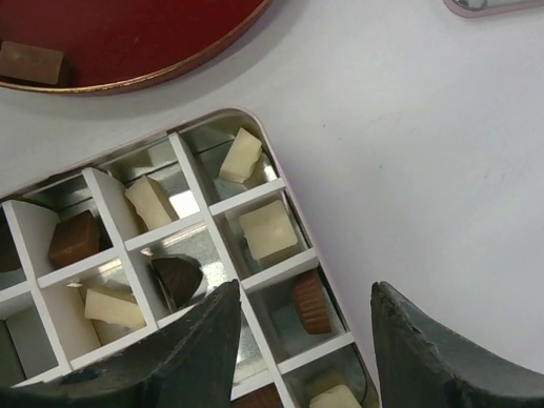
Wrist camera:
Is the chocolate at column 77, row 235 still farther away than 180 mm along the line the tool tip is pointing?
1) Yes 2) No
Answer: 2
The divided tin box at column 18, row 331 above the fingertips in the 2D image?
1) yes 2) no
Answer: 2
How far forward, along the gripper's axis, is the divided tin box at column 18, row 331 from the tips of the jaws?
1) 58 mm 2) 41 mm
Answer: 2
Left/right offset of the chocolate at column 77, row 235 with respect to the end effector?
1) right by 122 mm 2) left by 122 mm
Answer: 2
